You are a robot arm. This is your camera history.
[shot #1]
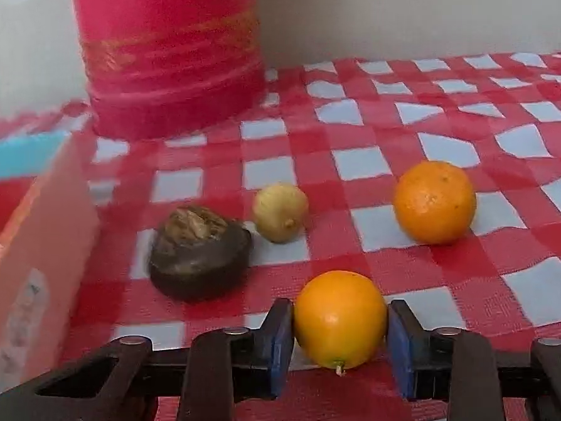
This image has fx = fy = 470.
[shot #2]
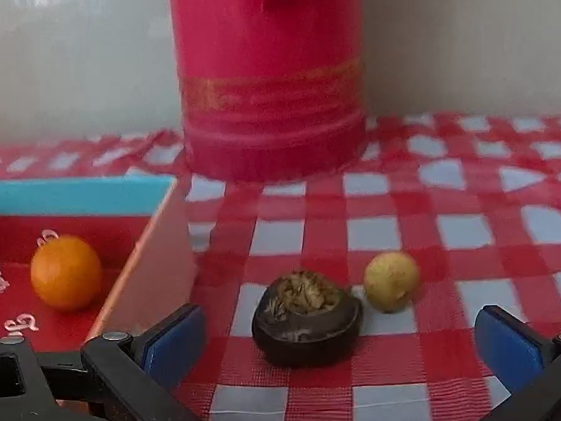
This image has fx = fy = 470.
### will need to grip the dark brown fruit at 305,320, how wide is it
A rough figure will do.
4cm.

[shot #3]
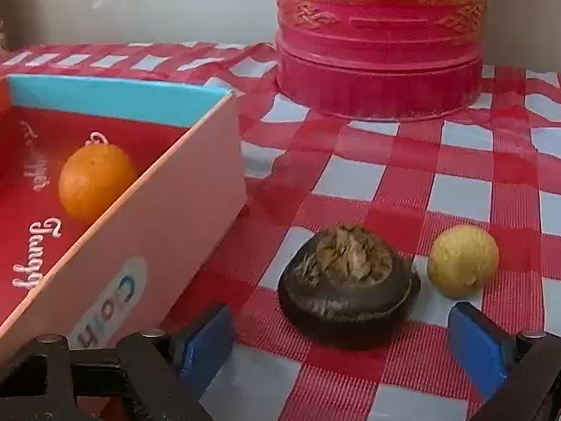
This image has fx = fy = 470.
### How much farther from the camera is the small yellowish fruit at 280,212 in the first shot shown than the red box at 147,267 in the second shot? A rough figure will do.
4cm.

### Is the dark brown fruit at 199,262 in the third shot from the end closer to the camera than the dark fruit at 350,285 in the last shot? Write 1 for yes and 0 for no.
0

